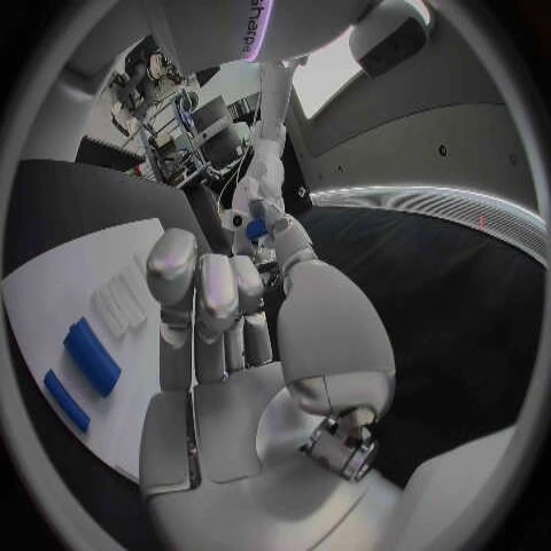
Input: distance camera point (x=162, y=224)
Output: 371 millimeters
Input: Give me the depth of point (x=193, y=141).
Output: 1049 millimeters
Input: Which is the closer of the two, point (x=405, y=261) or point (x=141, y=318)?
Output: point (x=141, y=318)
Input: In this picture, how far from the camera is point (x=389, y=191)?
Output: 1677 millimeters
